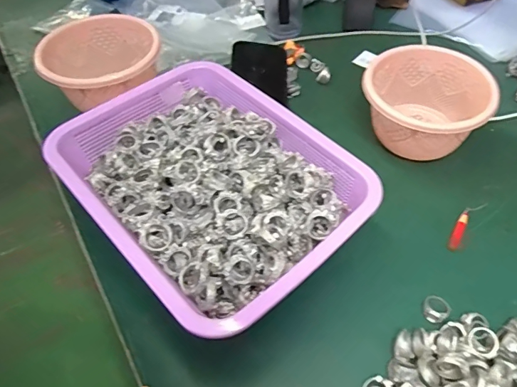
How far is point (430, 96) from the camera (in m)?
0.483
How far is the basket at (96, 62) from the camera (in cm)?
55.0
